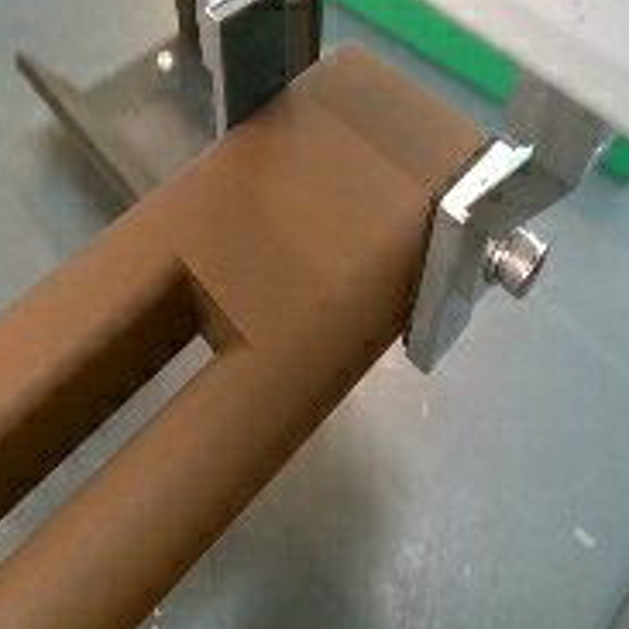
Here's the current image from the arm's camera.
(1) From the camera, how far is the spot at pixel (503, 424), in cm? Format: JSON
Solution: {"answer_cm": 22.5}
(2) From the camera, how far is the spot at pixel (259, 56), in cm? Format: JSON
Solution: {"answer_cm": 15.4}
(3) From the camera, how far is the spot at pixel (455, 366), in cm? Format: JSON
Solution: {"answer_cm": 23.8}
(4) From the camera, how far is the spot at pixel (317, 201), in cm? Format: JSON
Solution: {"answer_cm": 14.0}
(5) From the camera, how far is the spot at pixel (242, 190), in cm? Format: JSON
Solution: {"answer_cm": 14.2}
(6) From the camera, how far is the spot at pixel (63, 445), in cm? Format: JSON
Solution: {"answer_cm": 12.9}
